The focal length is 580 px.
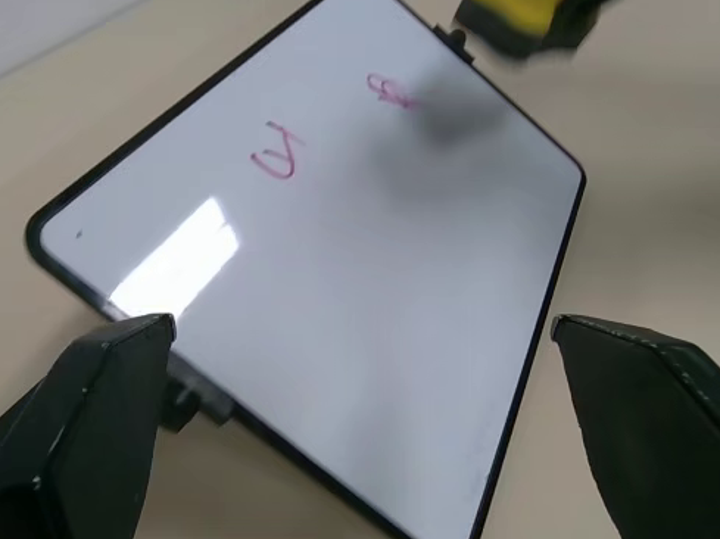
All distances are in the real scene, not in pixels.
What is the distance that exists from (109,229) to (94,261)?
0.014 m

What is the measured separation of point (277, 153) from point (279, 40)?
2.85 inches

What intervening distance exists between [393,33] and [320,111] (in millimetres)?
96

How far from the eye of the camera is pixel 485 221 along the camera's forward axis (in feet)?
1.022

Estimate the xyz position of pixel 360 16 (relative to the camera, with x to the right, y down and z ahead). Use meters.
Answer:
(0.000, -0.145, 0.336)

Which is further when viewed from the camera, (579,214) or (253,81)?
(579,214)

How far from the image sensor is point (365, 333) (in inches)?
9.46

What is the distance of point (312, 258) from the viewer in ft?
0.798

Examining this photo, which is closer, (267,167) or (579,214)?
(267,167)

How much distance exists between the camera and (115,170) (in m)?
0.214

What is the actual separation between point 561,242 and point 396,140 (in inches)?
4.45

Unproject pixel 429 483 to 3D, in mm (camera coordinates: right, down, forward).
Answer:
(26, 83, 224)

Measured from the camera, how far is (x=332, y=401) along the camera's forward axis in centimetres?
21.9

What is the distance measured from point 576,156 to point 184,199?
0.291 m

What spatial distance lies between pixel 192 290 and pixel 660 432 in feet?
0.545

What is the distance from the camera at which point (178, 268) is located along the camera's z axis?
0.209 m

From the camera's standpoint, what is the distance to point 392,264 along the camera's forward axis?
10.43 inches

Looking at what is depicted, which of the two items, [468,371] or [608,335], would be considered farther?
[468,371]

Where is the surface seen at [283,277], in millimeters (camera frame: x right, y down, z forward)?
(-31, 3, 231)

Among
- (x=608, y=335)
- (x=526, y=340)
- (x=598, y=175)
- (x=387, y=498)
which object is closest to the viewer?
(x=608, y=335)

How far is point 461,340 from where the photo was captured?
0.265 metres

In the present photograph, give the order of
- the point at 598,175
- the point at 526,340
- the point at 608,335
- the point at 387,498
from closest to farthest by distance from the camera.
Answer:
the point at 608,335 < the point at 387,498 < the point at 526,340 < the point at 598,175

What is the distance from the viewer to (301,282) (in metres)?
0.235
